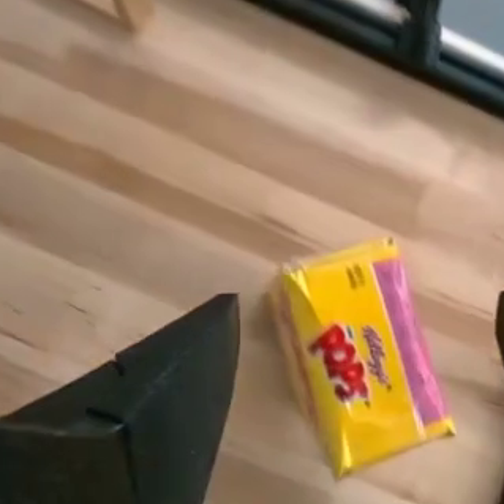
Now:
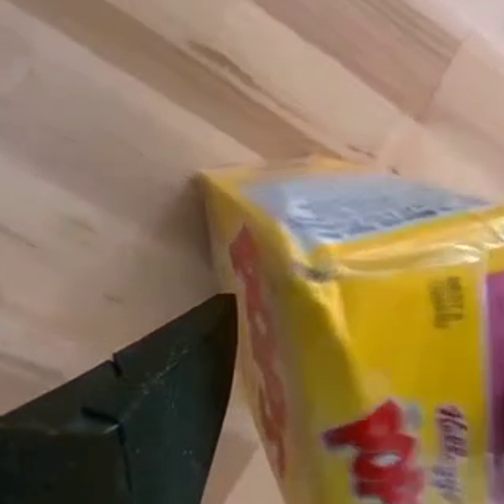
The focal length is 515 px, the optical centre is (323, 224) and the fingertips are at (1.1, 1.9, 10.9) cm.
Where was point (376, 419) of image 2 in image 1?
[330, 333]
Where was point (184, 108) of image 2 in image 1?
[255, 253]
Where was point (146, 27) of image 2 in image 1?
[230, 211]
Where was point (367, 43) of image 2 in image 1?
[362, 197]
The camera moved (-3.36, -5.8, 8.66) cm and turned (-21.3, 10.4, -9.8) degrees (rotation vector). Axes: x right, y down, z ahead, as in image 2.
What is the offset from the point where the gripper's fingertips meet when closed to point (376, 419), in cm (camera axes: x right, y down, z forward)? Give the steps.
Same point in image 1: (330, 333)
Lens distortion: small
With the camera's turn undone = (330, 333) rotated by (21.3, -10.4, 9.8) degrees = (233, 131)
Shift in y = 131 - 419 = -288 px
Pixels from centre = 131 - 224 = -93 px
Depth = (focal length * move down - pixels from centre * move ahead) / shift = (515 * (-5.8) - (-93) * 8.66) / (-288) = (-2987 - (-805.38)) / (-288) = -2181.62 / (-288) = 7.6 cm
Right of the camera = (x - centre x) * depth / focal length = (376 - 323) * 7.6 / 515 = 0.8 cm
Down from the camera = (y - centre y) * depth / focal length = (419 - 224) * 7.6 / 515 = 2.9 cm
Offset = (right, down, depth) - fingertips = (0.8, 2.9, 7.6) - (1.1, 1.9, 10.9) = (-0.3, 1.0, -3.3) cm
Would closing now pinch that exact spot? maybe
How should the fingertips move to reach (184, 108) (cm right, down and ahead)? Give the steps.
Same point in image 1: (255, 253)
Lens distortion: small
With the camera's turn undone = (255, 253) rotated by (21.3, -10.4, 9.8) degrees = (162, 31)
Shift in y = 31 - 108 = -77 px
Pixels from centre = 31 - 224 = -193 px
Depth = (focal length * move down - pixels from centre * move ahead) / shift = (515 * (-5.8) - (-193) * 8.66) / (-77) = (-2987 - (-1671.38)) / (-77) = -1315.62 / (-77) = 17.1 cm
Right of the camera = (x - centre x) * depth / focal length = (184 - 323) * 17.1 / 515 = -4.6 cm
Down from the camera = (y - centre y) * depth / focal length = (108 - 224) * 17.1 / 515 = -3.9 cm
Offset = (right, down, depth) - fingertips = (-4.6, -3.9, 17.1) - (1.1, 1.9, 10.9) = (-5.7, -5.8, 6.2) cm
Would closing now pinch that exact spot? no
